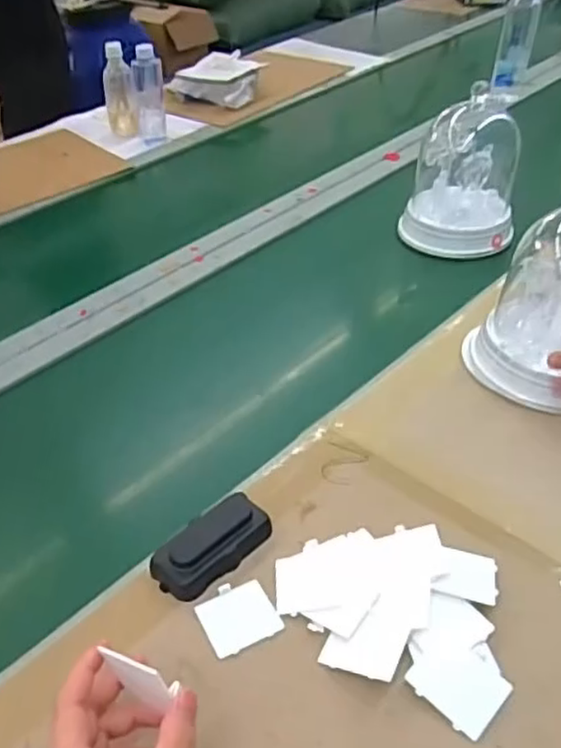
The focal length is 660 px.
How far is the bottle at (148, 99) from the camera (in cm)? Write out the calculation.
Opposite edges: (143, 43), (155, 142)
Real size ~ 19.7 cm
Apparent size = sqrt((155 - 143)**2 + (142 - 43)**2) = 100 px
Depth = focal length * real size / apparent size = 660 * 19.7 / 100 = 130.0 cm
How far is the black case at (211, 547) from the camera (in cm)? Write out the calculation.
Opposite edges: (160, 589), (259, 506)
Real size ~ 10.9 cm
Apparent size = sqrt((259 - 160)**2 + (589 - 506)**2) = 129 px
Depth = focal length * real size / apparent size = 660 * 10.9 / 129 = 55.8 cm
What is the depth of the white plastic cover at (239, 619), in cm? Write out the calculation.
Opposite edges: (205, 633), (270, 600)
Real size ~ 5.7 cm
Apparent size = sqrt((270 - 205)**2 + (633 - 600)**2) = 73 px
Depth = focal length * real size / apparent size = 660 * 5.7 / 73 = 51.5 cm
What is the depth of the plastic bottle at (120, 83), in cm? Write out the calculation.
Opposite edges: (113, 41), (125, 138)
Real size ~ 19.7 cm
Apparent size = sqrt((125 - 113)**2 + (138 - 41)**2) = 98 px
Depth = focal length * real size / apparent size = 660 * 19.7 / 98 = 132.7 cm
